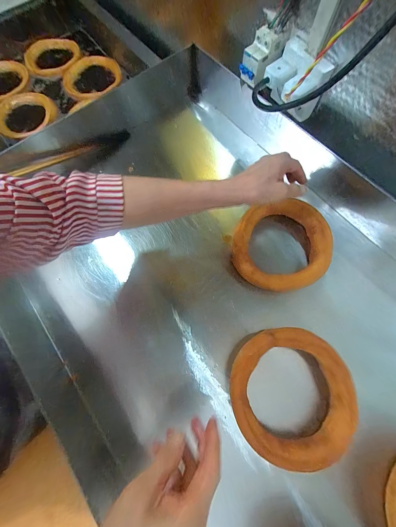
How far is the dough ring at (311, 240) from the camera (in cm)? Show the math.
Endpoints: (230, 245), (333, 245)
Actual span: about 19.2 cm
Span in the image = 333 - 230 = 103 px
Focal length: about 220 px
Depth = focal length * actual span / span in the image = 220 * 19.2 / 103 = 41.0 cm
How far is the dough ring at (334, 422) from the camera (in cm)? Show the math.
Endpoints: (293, 327), (293, 472)
Actual span: about 21.5 cm
Span in the image = 472 - 327 = 145 px
Depth = focal length * actual span / span in the image = 220 * 21.5 / 145 = 32.6 cm
